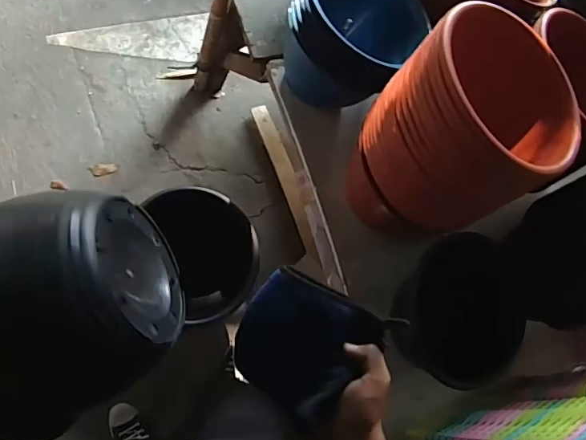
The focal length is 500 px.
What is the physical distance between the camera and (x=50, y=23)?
1.52 meters

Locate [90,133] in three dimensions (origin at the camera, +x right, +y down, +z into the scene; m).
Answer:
(-0.642, -0.273, 1.467)

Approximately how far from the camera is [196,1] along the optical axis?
5.517 feet

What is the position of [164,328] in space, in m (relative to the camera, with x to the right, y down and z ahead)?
(-0.123, 0.109, 0.471)

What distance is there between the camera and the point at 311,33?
0.92 m

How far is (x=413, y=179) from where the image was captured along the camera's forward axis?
0.75 metres

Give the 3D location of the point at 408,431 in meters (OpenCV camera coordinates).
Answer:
(0.261, 0.439, 0.957)

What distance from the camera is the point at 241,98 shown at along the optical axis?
5.214 ft

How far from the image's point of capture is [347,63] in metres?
0.97

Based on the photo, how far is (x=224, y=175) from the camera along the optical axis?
1.54m

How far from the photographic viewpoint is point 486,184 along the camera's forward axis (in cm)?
72.5

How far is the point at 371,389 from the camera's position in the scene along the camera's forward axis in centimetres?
43.3
